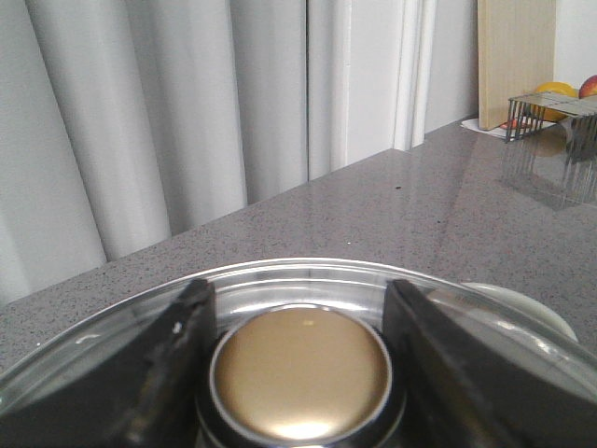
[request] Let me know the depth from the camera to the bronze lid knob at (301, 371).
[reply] The camera sees the bronze lid knob at (301, 371) at a depth of 8.8 cm.
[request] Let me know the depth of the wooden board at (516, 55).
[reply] The camera sees the wooden board at (516, 55) at a depth of 90.0 cm.
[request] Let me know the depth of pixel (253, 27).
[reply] The camera sees pixel (253, 27) at a depth of 57.8 cm.
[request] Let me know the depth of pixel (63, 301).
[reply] The camera sees pixel (63, 301) at a depth of 41.7 cm.
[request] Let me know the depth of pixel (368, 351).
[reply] The camera sees pixel (368, 351) at a depth of 9.2 cm.
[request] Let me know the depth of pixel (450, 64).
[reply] The camera sees pixel (450, 64) at a depth of 83.9 cm.
